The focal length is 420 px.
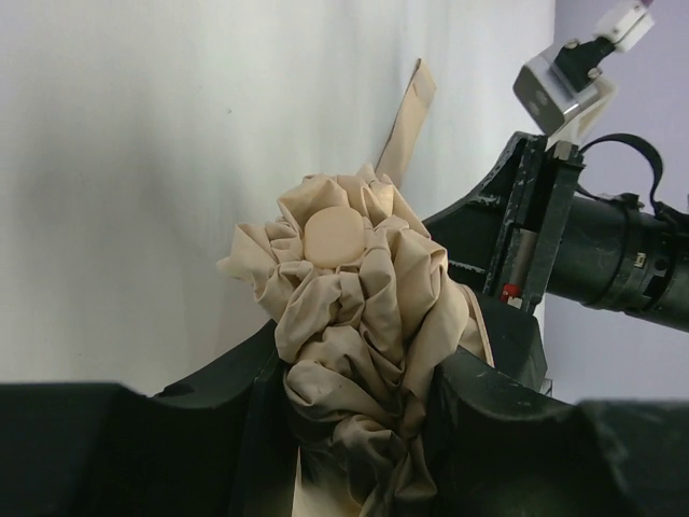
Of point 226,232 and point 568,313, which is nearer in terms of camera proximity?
point 226,232

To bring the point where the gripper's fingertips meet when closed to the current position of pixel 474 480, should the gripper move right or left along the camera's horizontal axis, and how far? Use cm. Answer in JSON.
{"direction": "right", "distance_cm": 1.8}

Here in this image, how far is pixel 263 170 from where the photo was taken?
0.21m

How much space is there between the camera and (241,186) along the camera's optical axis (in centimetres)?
19.9

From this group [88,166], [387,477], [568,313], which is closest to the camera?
[387,477]

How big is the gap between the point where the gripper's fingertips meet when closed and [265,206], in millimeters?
87

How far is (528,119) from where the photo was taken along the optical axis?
1.977 ft

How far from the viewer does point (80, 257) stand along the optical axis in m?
0.14

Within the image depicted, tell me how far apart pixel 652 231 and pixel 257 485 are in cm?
23.7

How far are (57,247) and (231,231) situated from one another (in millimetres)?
71

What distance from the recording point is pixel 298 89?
0.23 m

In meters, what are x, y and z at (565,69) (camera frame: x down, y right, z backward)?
(-0.107, 0.126, -0.237)

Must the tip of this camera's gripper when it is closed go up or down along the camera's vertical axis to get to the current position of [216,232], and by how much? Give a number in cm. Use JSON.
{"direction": "up", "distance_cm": 3.1}

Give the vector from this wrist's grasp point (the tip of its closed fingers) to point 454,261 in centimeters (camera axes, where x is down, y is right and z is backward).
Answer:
(-1.7, 6.2, -9.2)

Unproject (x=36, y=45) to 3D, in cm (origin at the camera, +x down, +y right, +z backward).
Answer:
(-6.7, -9.8, -13.4)

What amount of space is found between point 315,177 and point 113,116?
89 mm

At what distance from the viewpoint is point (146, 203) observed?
16.3 centimetres

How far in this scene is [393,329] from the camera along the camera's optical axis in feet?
0.31

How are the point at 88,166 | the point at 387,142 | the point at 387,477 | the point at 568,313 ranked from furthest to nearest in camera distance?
the point at 568,313 > the point at 387,142 > the point at 88,166 > the point at 387,477

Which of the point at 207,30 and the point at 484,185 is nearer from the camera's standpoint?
the point at 207,30

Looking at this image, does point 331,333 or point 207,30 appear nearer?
point 331,333

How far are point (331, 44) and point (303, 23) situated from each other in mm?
24

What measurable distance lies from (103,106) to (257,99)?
7.4cm

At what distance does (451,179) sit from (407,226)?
297 mm

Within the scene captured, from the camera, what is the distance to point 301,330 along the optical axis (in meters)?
0.09

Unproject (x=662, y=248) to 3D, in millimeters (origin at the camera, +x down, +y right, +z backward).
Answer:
(-5, 166, -218)

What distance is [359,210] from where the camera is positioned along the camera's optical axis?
11.4 cm
